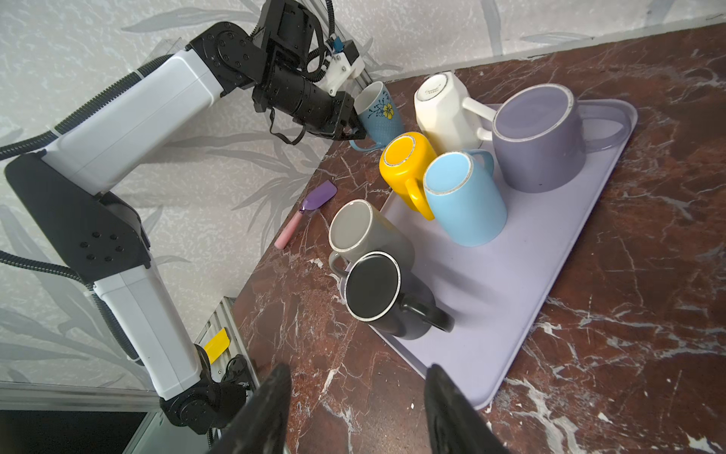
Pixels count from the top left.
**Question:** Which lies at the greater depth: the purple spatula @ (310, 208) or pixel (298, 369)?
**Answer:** purple spatula @ (310, 208)

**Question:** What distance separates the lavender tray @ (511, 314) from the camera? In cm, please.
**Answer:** 28.4

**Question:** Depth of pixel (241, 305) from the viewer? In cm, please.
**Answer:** 65.3

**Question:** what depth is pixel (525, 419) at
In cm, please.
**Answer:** 24.2

